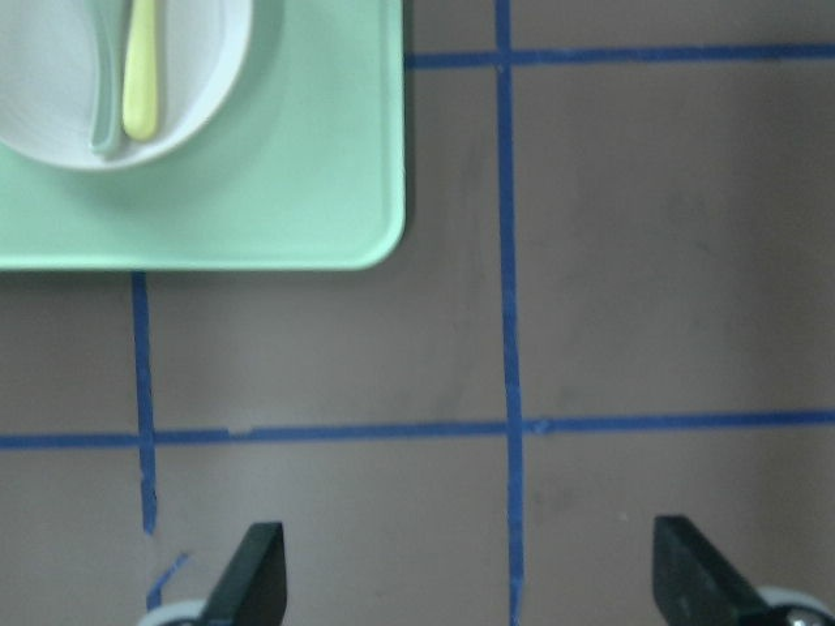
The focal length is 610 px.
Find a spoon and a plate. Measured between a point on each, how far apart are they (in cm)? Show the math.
Spoon: pixel (140, 101), depth ≈ 37.8 cm
Plate: pixel (47, 44), depth ≈ 38.4 cm
Gap in the image plane ≈ 7.4 cm
Depth gap = 38.4 - 37.8 = 0.6 cm
Straight-line distance = √(gap in the image plane² + depth gap²) = √(7.4² + 0.6²) = 7.4 cm
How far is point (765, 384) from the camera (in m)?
0.407
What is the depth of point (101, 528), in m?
0.402
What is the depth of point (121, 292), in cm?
39.6
